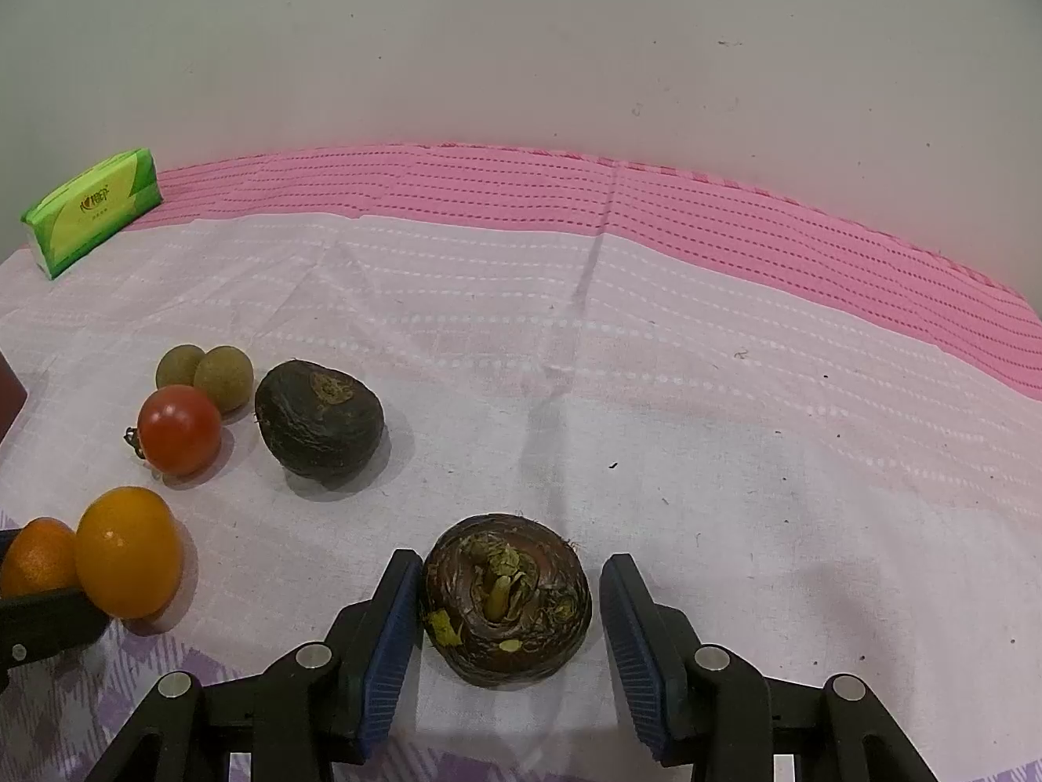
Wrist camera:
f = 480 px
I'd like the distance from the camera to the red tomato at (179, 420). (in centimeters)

12.9 centimeters

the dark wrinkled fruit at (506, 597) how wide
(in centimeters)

3.8 centimeters

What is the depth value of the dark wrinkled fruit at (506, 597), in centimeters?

9.8 centimeters

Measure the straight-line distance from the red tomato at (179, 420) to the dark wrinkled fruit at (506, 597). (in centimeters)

11.7 centimeters

